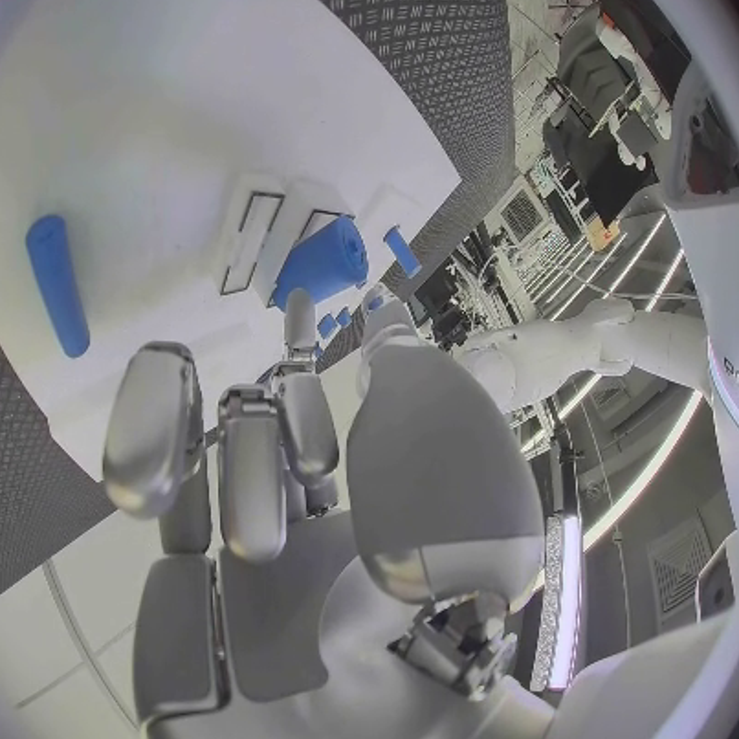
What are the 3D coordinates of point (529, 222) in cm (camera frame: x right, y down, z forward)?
(176.9, -126.7, 223.0)

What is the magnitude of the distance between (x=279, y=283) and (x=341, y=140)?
76mm

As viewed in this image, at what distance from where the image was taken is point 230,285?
0.386ft

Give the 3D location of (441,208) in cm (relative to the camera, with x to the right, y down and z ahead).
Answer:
(9.9, -17.4, 30.2)

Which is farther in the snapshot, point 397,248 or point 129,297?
point 397,248

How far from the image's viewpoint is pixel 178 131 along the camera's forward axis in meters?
0.051

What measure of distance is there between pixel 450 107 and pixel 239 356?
0.255 m

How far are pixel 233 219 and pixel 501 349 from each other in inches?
14.67

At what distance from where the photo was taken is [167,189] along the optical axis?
6.3cm

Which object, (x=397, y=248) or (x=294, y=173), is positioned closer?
(x=294, y=173)

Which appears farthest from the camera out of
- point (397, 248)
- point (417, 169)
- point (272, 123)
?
point (397, 248)

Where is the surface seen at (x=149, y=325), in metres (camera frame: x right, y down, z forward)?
(-0.119, -0.020, 0.100)

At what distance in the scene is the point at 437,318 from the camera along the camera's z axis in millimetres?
1954

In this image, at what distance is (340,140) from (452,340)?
199.0cm

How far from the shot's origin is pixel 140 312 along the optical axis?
3.52 inches

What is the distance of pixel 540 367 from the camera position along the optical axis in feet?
1.118

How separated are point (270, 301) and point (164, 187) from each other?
9.1 cm

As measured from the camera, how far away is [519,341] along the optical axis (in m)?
0.351

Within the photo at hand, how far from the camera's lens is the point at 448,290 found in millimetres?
1862

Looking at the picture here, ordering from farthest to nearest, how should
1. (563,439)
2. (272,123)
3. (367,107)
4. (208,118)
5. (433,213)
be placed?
(563,439)
(433,213)
(367,107)
(272,123)
(208,118)

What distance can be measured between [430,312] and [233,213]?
197.9cm

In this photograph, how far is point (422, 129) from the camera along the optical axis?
0.474 feet

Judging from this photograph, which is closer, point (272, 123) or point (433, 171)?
point (272, 123)
